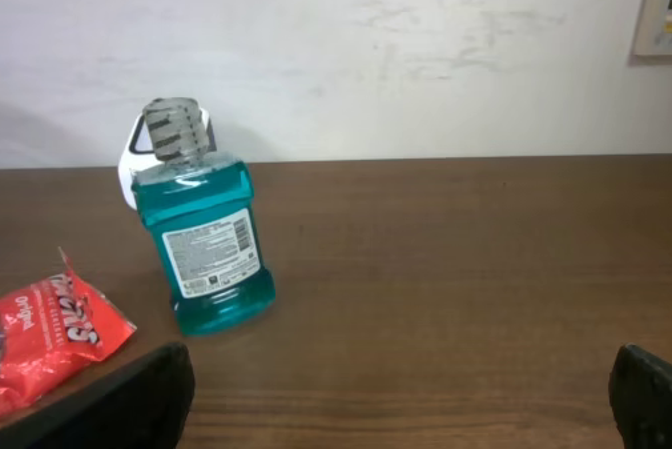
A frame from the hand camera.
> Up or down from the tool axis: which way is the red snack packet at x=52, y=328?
Down
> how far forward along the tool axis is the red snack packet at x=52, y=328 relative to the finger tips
Roughly 6.4 inches
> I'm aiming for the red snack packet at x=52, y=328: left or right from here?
Left
